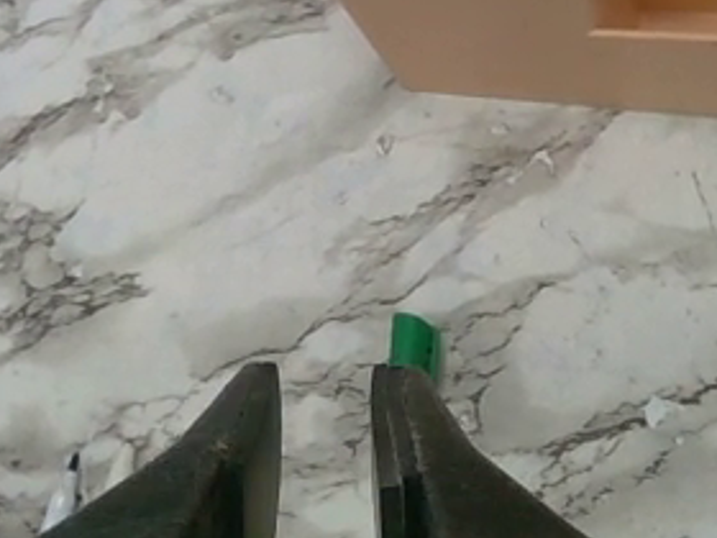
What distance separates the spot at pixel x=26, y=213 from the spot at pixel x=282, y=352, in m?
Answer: Approx. 0.144 m
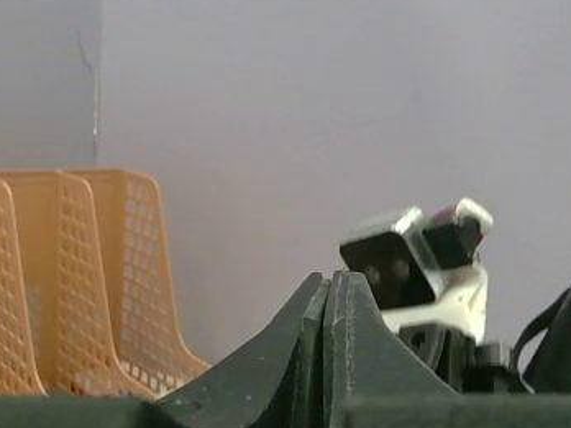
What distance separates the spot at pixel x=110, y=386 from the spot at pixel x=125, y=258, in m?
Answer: Approx. 0.173 m
